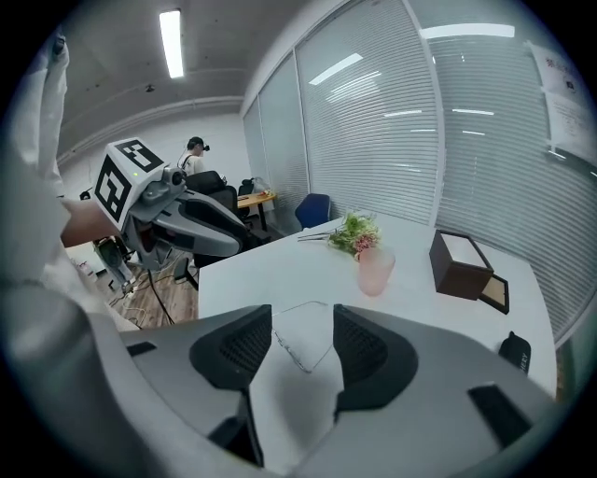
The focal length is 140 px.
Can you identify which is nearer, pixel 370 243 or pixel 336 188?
pixel 370 243

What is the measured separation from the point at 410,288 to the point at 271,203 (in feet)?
7.92

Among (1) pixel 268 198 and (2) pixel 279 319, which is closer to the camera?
(2) pixel 279 319

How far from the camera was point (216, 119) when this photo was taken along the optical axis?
7.481 ft

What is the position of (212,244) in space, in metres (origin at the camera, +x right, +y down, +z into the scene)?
(-0.101, 0.007, 0.144)

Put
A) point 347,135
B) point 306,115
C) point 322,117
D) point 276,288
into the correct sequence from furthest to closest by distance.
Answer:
point 306,115 → point 322,117 → point 347,135 → point 276,288

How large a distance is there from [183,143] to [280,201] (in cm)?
263.5

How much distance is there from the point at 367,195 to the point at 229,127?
337.4 cm

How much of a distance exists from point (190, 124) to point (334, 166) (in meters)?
3.40

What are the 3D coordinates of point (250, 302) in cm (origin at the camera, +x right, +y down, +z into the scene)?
(-12.9, 16.1, 32.6)

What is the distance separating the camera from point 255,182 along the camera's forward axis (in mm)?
2847

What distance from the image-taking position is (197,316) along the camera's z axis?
1.04 m

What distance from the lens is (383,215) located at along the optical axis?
79.6cm

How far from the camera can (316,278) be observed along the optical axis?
0.38 meters

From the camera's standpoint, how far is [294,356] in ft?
0.68

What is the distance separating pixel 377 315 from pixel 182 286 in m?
2.09

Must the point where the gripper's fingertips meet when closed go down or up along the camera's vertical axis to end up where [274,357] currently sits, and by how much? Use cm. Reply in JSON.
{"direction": "down", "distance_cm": 15.9}

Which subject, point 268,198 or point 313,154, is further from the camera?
point 268,198

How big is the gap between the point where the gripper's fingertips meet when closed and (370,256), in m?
0.25

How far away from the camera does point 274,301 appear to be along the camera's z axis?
0.33 metres

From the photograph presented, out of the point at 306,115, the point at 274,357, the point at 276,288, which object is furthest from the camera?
the point at 306,115

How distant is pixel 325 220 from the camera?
1149 millimetres

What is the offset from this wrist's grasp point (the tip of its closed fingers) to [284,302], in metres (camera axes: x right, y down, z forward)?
(-0.035, 0.102, 0.212)

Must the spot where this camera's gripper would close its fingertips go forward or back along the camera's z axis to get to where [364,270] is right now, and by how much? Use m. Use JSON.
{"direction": "forward", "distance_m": 0.186}

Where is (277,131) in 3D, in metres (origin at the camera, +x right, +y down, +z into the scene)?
(-0.310, -1.369, 1.539)

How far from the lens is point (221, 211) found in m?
0.19

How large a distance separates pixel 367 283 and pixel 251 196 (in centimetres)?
209.8
